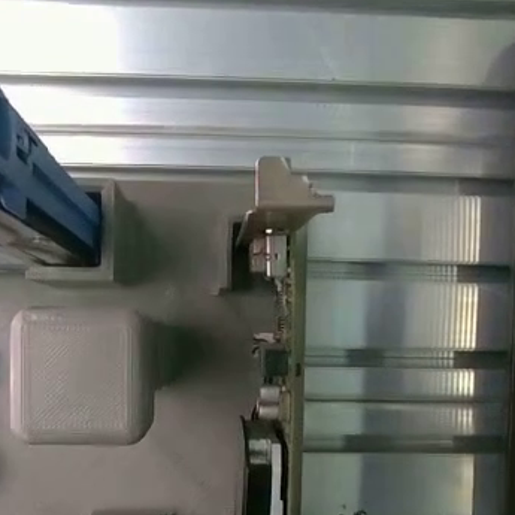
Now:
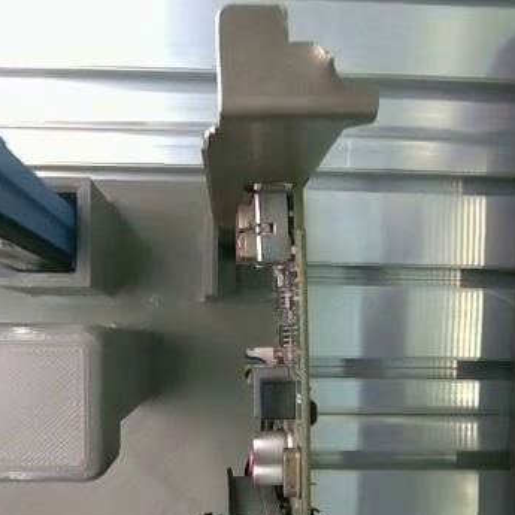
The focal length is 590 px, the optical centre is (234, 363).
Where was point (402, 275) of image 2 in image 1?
[402, 270]
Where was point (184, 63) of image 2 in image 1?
[198, 70]
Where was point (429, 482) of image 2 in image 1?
[426, 465]
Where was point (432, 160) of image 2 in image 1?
[430, 162]
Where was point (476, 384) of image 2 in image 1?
[472, 373]
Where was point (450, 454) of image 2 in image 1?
[446, 438]
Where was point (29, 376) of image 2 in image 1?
[79, 351]
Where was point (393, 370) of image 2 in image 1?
[394, 360]
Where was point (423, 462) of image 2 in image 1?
[421, 446]
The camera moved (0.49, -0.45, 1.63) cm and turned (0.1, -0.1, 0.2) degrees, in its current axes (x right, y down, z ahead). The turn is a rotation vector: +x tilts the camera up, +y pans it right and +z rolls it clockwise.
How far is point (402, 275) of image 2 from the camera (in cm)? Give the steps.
Match in image 1: (402, 270)
Lens distortion: small
Without the rotation = (402, 270) rotated by (-0.1, 0.1, -0.2) degrees = (403, 270)
Shift in y = 270 - 275 = -5 px, too small to triangulate
Depth: about 25.0 cm
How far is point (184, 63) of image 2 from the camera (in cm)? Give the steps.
Match in image 1: (198, 70)
Lens distortion: small
Without the rotation = (198, 70) rotated by (-0.1, 0.1, -0.2) degrees = (198, 71)
Shift in x = 198 - 184 = 14 px
Pixels from centre = 198 - 234 = -36 px
Depth = (focal length * move right - pixels from centre * move ahead) / shift = (590 * 0.49 - (-36) * 1.63) / 14 = (289.1 - (-58.68)) / 14 = 347.78 / 14 = 24.8 cm
